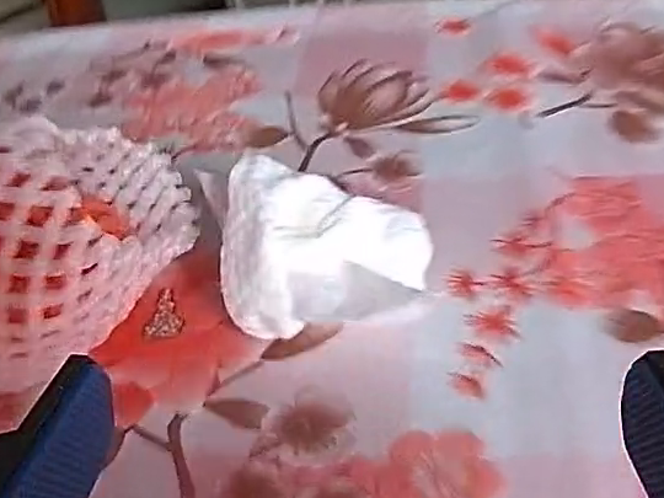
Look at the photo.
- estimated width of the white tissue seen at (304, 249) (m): 0.06
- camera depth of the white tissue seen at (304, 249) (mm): 201
